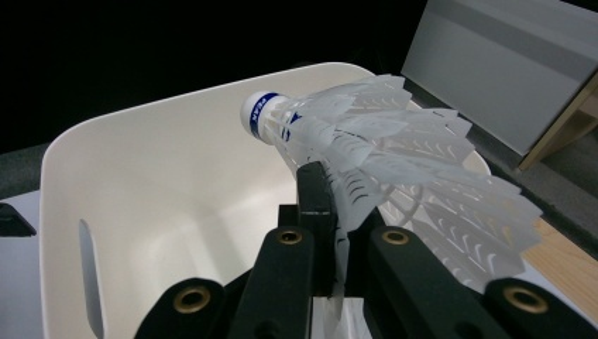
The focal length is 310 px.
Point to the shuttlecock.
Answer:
[365,151]

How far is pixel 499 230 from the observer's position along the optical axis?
10.0 cm

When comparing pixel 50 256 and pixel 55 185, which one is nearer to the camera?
pixel 50 256

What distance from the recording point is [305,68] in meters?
0.276

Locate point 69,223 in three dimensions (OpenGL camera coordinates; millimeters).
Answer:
(-138, -33, -183)

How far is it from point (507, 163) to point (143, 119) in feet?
4.967

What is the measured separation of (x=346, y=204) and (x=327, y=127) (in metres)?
0.034

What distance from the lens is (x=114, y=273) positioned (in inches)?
9.02

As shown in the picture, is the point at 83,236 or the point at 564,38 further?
the point at 564,38

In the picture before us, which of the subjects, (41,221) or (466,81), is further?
(466,81)

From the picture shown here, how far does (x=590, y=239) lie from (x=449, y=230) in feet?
4.696

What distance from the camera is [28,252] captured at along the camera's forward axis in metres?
0.297

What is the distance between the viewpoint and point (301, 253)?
0.064 m

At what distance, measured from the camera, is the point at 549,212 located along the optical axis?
3.854 feet

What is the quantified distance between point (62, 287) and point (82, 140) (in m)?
0.106

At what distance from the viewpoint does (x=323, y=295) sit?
0.078 metres

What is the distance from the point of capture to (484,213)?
104 millimetres

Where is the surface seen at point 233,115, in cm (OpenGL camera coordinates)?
(-5.8, 4.8, -27.1)
